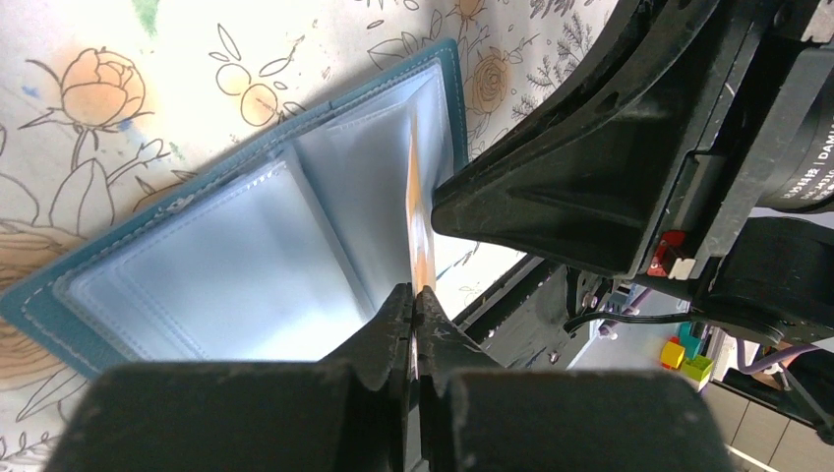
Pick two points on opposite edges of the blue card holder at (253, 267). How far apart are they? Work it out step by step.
True size ≈ 16.0 cm
Opposite edges: (82, 373), (465, 139)
Size in pixels = √((465 - 82)² + (373 - 139)²) = 449 px
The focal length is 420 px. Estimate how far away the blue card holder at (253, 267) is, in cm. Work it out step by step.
Distance = focal length · true size / size in pixels = 420 · 16.0 / 449 = 15.0 cm
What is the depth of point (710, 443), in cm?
3.0
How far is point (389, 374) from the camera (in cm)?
7.2
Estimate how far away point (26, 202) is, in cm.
9.8
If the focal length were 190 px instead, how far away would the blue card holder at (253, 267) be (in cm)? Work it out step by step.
Distance = focal length · true size / size in pixels = 190 · 16.0 / 449 = 6.8 cm
